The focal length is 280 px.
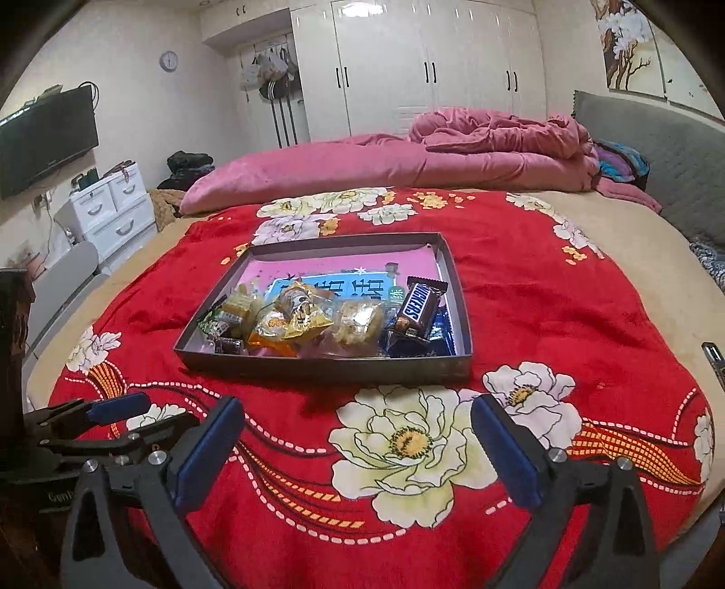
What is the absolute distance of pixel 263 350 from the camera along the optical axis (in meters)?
0.27

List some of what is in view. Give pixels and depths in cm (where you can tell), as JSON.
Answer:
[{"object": "red flowered blanket", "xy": [543, 291], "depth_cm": 28.0}, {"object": "grey headboard", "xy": [657, 135]}, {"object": "wall television", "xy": [46, 135]}, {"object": "pink quilt", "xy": [408, 157], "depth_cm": 65.3}, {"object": "shallow grey tray", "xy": [326, 367], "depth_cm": 23.3}]

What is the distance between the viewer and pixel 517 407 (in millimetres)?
184

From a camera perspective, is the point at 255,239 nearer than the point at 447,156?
Yes

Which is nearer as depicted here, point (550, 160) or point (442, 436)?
point (442, 436)

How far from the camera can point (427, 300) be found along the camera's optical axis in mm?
248

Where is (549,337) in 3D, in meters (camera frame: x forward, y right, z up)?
(0.249, 0.205, -0.021)

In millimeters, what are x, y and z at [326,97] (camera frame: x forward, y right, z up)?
(1991, -303, 2053)

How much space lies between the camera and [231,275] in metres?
0.38

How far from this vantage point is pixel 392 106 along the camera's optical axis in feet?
6.58

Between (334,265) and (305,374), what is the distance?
0.646 feet

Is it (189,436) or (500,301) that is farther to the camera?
(500,301)

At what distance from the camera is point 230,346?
0.830ft

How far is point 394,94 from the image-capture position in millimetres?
1928

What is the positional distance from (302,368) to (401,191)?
1.563 feet

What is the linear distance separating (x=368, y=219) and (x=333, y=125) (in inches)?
94.99

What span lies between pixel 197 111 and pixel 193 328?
2.89 m

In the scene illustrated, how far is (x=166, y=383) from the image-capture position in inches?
9.87
